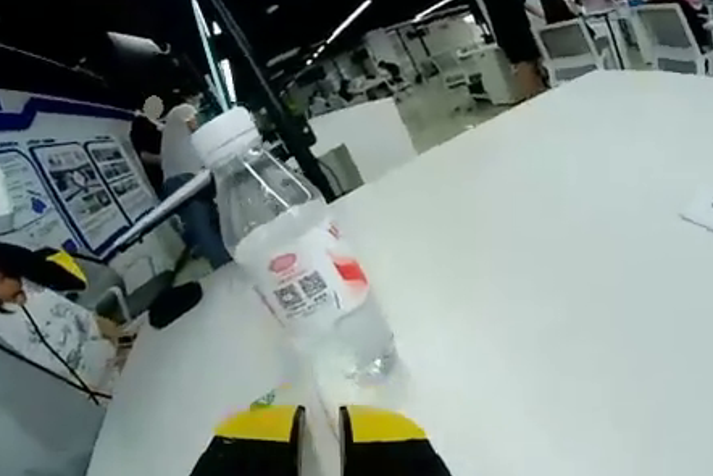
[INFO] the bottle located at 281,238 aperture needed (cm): 5
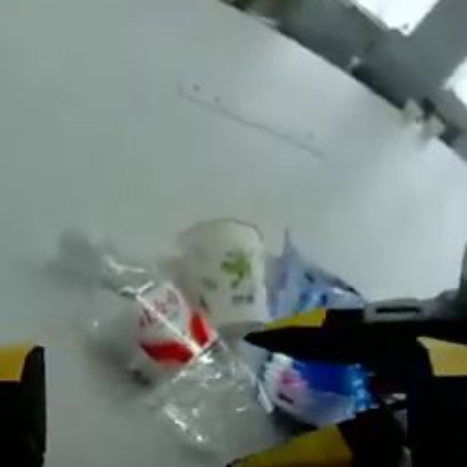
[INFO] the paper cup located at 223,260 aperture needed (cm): 6
